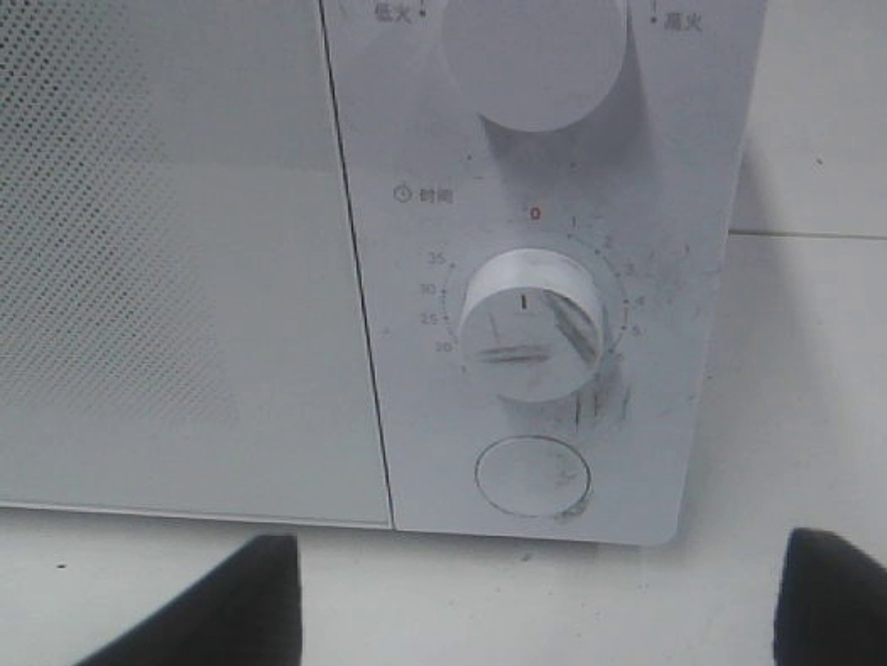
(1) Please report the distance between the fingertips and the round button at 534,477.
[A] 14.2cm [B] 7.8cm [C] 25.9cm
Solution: [A] 14.2cm
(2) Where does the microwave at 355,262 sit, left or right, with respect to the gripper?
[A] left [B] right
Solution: [A] left
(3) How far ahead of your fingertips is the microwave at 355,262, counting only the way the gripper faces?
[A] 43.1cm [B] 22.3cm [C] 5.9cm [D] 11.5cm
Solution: [D] 11.5cm
